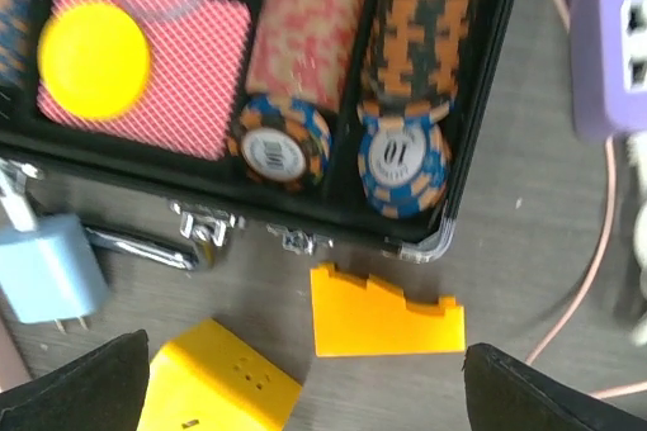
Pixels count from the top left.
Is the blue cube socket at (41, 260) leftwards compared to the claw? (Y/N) Y.
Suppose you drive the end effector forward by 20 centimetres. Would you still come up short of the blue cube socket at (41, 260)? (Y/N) N.
